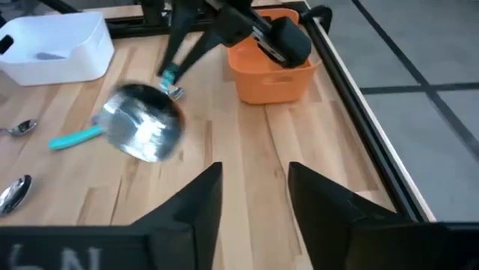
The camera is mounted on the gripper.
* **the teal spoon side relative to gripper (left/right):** Left
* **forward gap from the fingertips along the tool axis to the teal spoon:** 25 centimeters
